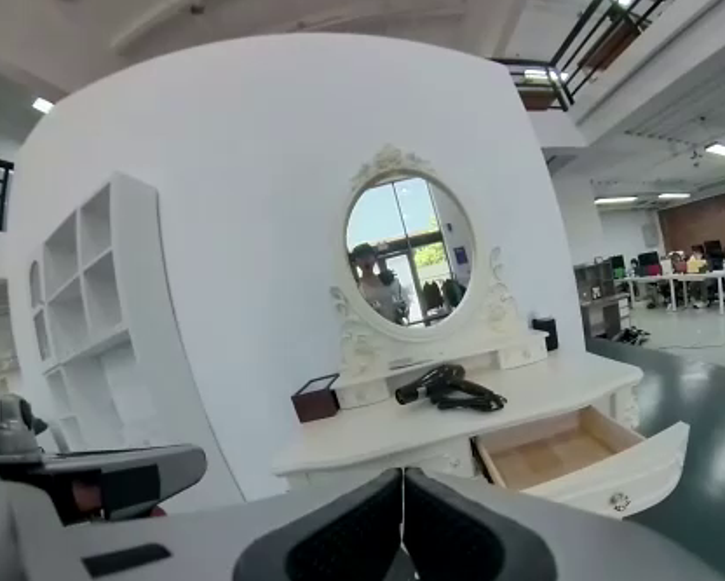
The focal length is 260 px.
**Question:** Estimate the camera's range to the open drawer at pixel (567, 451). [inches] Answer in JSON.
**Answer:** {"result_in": 16.5}

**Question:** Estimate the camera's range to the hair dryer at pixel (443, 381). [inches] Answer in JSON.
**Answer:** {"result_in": 25.5}

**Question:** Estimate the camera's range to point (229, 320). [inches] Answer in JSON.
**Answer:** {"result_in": 40.5}

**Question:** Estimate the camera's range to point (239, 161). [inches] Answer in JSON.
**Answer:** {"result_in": 41.2}

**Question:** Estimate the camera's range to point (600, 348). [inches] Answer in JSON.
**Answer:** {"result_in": 97.0}

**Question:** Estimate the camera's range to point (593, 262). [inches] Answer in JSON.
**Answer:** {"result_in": 128.6}

